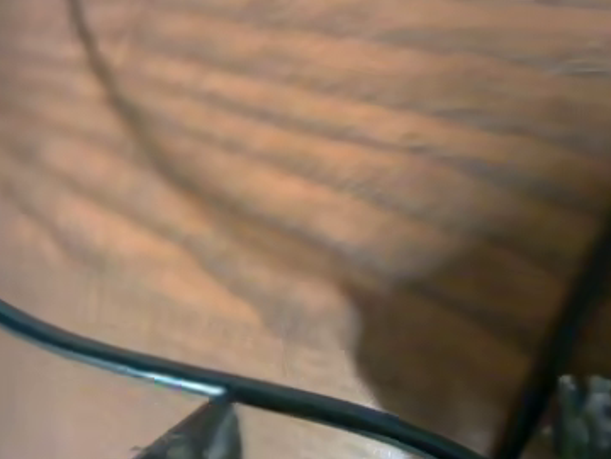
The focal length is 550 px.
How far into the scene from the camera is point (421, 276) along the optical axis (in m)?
0.111

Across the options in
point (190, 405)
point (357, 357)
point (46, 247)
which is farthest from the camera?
point (46, 247)

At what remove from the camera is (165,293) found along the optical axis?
0.519 feet

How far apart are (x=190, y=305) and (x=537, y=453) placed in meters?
0.094

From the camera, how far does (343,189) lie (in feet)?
0.407

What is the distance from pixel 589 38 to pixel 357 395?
8.5 cm

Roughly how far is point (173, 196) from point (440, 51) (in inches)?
3.26

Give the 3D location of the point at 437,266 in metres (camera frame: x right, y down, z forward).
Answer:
(0.027, 0.007, 0.109)

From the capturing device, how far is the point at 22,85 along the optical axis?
208 millimetres

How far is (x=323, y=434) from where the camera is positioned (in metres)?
0.123

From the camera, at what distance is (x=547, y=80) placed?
0.097 meters

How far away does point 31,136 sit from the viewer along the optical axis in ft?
0.667

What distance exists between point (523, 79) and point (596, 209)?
0.094ft

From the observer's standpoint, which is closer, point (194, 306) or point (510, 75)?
point (510, 75)

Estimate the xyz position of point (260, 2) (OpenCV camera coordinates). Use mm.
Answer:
(-11, -57, 143)

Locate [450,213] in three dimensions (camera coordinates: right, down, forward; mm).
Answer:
(29, -3, 108)

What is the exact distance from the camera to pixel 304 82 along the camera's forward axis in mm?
133

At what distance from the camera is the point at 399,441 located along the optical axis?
111 millimetres

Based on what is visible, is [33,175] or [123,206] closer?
[123,206]

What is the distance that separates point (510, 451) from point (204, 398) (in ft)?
0.266

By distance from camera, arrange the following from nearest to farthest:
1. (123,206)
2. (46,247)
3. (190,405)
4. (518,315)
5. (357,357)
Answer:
(518,315) → (357,357) → (190,405) → (123,206) → (46,247)

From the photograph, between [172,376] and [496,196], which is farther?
[172,376]
